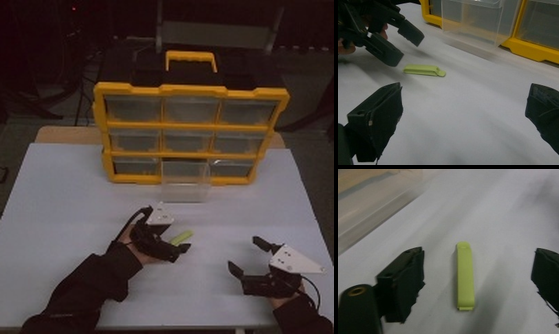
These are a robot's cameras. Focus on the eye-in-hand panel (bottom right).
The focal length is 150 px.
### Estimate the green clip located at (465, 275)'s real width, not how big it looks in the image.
0.013 m.

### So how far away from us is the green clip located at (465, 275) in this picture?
0.126 m.

